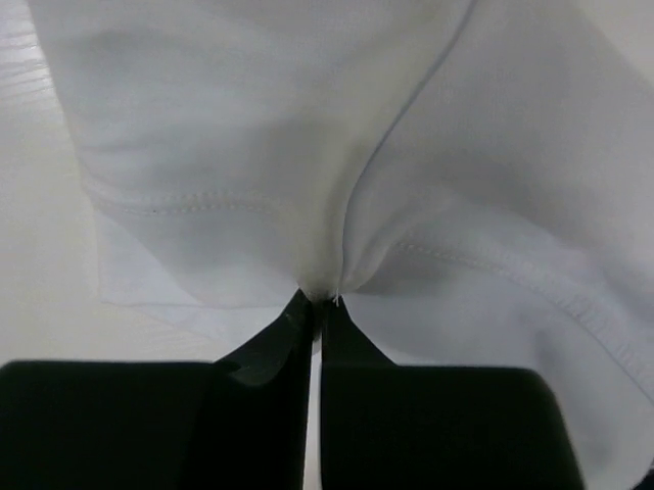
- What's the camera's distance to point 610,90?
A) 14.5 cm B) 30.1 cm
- A
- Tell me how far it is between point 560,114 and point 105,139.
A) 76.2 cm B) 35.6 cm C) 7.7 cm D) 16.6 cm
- D
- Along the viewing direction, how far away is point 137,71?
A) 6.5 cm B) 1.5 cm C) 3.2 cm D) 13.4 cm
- D
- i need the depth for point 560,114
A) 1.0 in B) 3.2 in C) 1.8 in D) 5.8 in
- D
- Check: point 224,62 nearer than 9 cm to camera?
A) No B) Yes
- A
